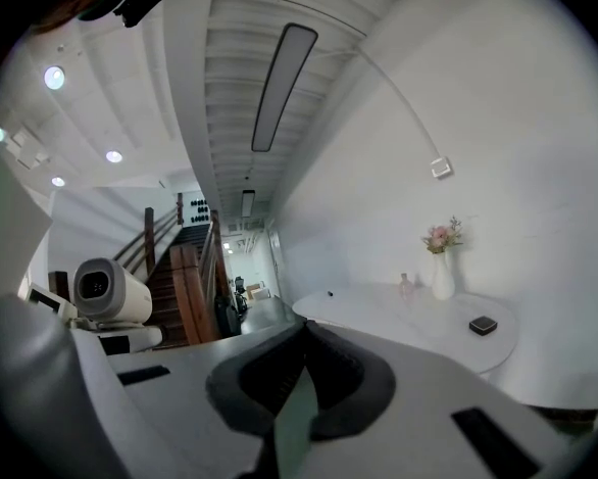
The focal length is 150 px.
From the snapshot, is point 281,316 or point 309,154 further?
point 281,316

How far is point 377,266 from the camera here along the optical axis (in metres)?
1.007

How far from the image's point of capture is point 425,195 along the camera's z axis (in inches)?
25.13

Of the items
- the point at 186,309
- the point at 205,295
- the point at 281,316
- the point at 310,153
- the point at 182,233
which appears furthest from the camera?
the point at 182,233

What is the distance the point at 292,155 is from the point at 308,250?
54.59 inches

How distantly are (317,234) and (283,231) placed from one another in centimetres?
130.7

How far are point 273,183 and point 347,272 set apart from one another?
86.72 inches

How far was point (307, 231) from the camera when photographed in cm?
196.6

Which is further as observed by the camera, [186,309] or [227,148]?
[227,148]

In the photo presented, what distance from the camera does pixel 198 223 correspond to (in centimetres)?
577.2

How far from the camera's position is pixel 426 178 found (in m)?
0.614

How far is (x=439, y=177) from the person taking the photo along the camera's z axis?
553 mm

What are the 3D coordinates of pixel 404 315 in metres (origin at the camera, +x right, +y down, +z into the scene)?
(0.411, 0.294, 0.486)

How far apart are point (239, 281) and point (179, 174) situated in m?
4.427

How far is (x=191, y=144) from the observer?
1.254 meters

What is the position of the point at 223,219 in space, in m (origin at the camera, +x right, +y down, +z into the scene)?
(-1.987, -0.547, 3.869)

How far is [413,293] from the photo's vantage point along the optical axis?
63.3cm

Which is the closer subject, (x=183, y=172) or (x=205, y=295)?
(x=205, y=295)

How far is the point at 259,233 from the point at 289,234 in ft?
8.573

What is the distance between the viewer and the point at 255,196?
10.379 feet

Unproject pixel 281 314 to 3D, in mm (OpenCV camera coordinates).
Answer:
(-409, 1656, 3207)

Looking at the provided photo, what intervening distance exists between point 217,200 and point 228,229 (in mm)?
2033

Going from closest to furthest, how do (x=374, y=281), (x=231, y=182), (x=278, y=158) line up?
(x=374, y=281), (x=278, y=158), (x=231, y=182)
